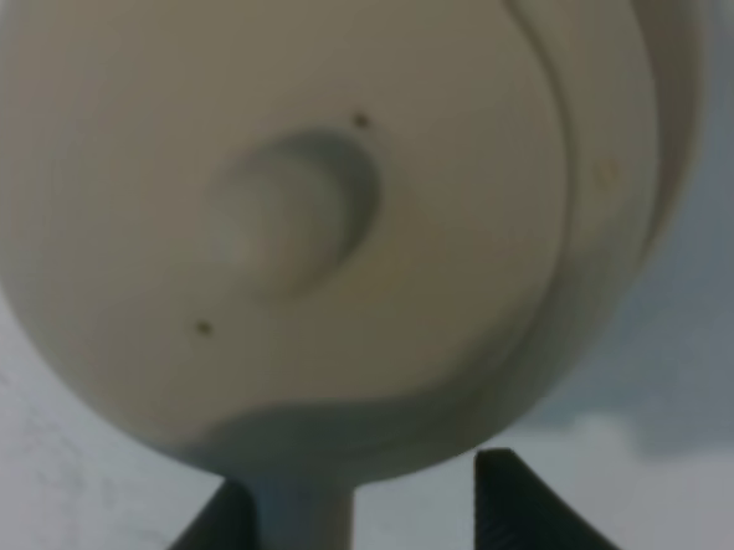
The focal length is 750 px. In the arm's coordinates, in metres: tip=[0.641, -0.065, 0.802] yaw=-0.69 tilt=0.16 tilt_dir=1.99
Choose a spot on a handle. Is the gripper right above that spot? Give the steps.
Handle: pixel (302, 535)
Where the gripper would land: (355, 487)
Offset right in the picture ≈ -0.005 m
Offset up in the picture ≈ 0.002 m
Picture right, in the arm's axes = (cos(yaw), sin(yaw)) = (cos(-0.69), sin(-0.69)) = (0.771, -0.637)
Picture up, in the arm's axes = (-sin(yaw), cos(yaw)) = (0.637, 0.771)
Move = offset right · picture right + offset up · picture up = -0.005 · (0.771, -0.637) + 0.002 · (0.637, 0.771) = (-0.003, 0.005) m
New position = tip + move = (0.641, -0.065) + (-0.003, 0.005) = (0.638, -0.060) m
Distance to move = √((-0.003)² + 0.005²) = 0.006 m
Lined up (within 0.02 m)? 0.006 < 0.02, so yes
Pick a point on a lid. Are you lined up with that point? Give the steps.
Lid: pixel (288, 237)
Where the gripper would land: (355, 487)
Offset right in the picture ≈ -0.008 m
Offset up in the picture ≈ 0.044 m
Picture right, in the arm's axes = (cos(yaw), sin(yaw)) = (cos(-0.69), sin(-0.69)) = (0.771, -0.637)
Picture up, in the arm's axes = (-sin(yaw), cos(yaw)) = (0.637, 0.771)
Move = offset right · picture right + offset up · picture up = -0.008 · (0.771, -0.637) + 0.044 · (0.637, 0.771) = (0.022, 0.039) m
New position = tip + move = (0.641, -0.065) + (0.022, 0.039) = (0.663, -0.026) m
Distance to move = √(0.022² + 0.039²) = 0.045 m
Lined up (within 0.02 m)? 0.045 ≥ 0.02, so no
